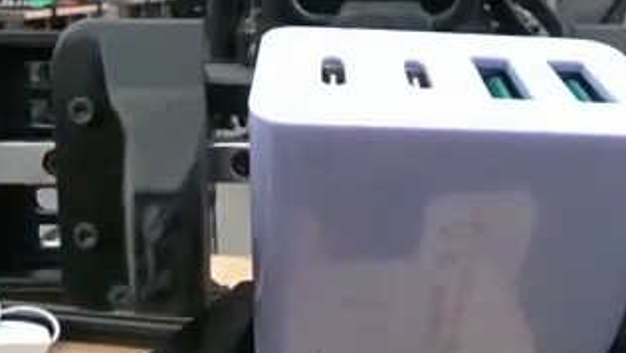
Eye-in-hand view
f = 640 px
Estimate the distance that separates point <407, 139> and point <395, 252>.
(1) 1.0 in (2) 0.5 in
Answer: (2)
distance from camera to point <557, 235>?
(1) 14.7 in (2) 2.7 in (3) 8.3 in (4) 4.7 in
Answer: (2)
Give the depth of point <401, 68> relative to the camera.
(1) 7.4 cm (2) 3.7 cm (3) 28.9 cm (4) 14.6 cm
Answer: (1)
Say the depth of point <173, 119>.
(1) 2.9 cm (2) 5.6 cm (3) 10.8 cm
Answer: (3)
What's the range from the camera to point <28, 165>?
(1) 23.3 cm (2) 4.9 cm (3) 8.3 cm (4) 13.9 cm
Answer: (4)
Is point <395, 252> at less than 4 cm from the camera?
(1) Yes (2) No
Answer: (2)
